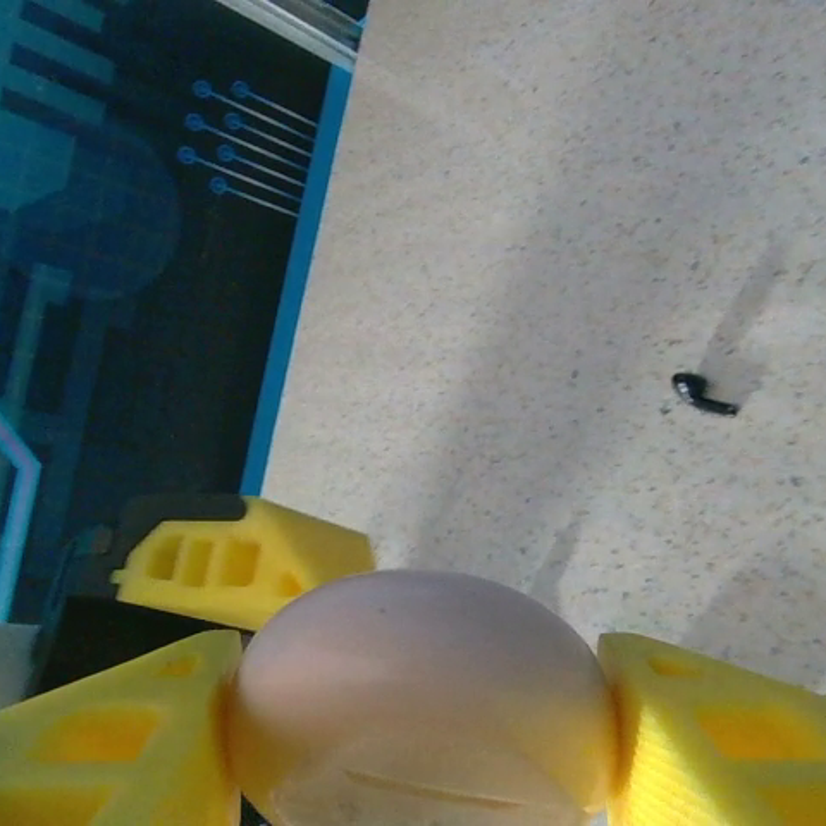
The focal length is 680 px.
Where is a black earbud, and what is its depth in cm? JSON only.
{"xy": [704, 398], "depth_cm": 30.9}
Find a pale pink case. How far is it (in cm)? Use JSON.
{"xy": [420, 687], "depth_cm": 6.9}
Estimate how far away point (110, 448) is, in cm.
69.6
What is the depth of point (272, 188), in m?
0.774
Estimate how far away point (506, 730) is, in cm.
6.9
